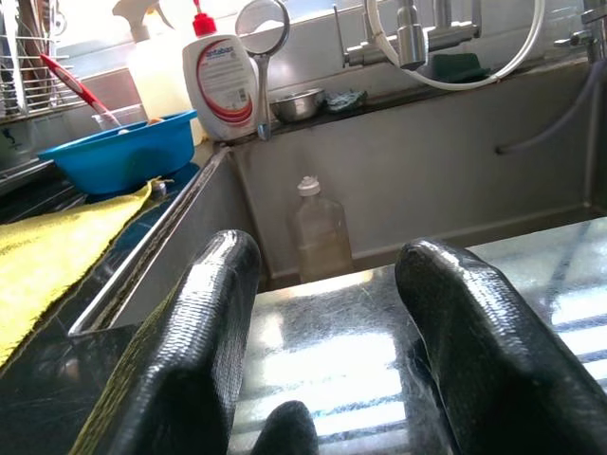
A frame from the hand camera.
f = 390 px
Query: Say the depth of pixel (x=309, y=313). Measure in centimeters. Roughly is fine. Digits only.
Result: 13
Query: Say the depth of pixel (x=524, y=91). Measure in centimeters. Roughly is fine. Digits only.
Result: 55
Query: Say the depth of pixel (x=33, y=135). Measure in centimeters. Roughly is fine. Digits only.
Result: 49
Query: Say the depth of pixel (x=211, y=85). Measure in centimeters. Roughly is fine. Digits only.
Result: 52
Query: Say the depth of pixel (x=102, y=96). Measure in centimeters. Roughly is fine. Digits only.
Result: 57
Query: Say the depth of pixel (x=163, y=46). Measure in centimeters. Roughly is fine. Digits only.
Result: 52
